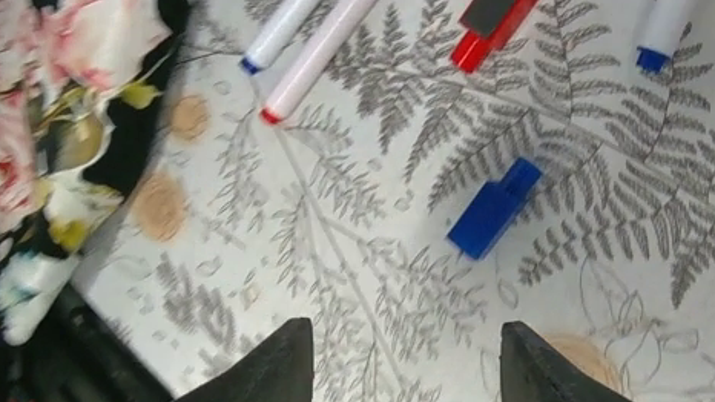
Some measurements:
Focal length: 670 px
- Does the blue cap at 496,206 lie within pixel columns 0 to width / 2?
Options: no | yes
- no
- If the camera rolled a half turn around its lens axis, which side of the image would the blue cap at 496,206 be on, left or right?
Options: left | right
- left
